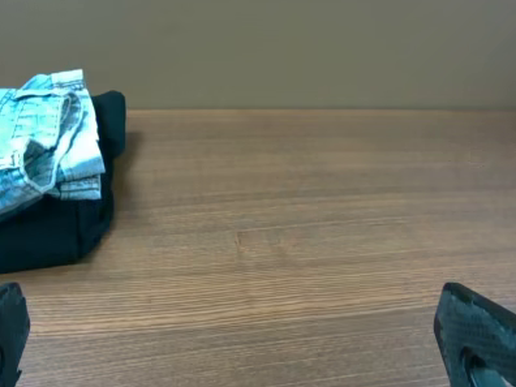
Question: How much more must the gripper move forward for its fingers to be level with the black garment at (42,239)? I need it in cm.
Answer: 18.7 cm ahead.

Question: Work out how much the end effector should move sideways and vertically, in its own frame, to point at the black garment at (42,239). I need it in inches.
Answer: It's 5.7 in left and 4.9 in down.

